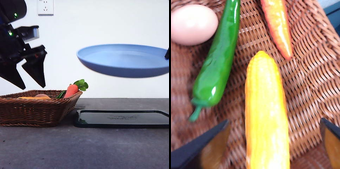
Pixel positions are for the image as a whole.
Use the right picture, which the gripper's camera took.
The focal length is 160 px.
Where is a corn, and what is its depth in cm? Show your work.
Pixel: (266, 116)
Endpoints: (244, 110), (286, 109)
Size in pixels = sqrt((286 - 244)^2 + (110 - 109)^2) = 42 px
True size: about 4.6 cm
Distance from the camera = focal length * true size / size in pixels = 160 * 4.6 / 42 = 17.5 cm
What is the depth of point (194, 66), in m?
0.208
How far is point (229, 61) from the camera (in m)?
0.197
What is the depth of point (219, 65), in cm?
18.7
